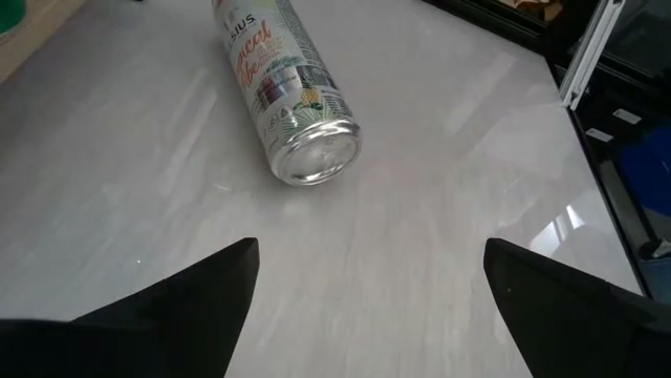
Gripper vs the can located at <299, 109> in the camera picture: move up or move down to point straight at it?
up
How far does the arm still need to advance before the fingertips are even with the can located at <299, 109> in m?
0.089
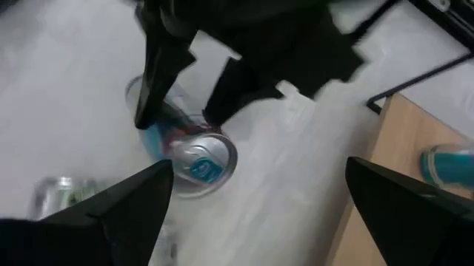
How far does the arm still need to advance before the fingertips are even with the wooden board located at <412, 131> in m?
0.178
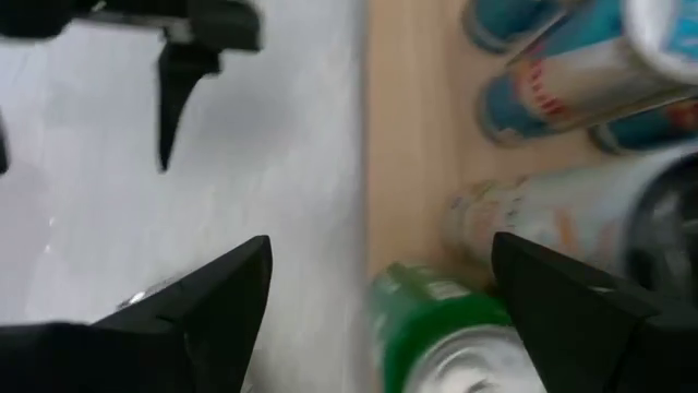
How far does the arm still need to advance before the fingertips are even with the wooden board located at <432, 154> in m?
0.140
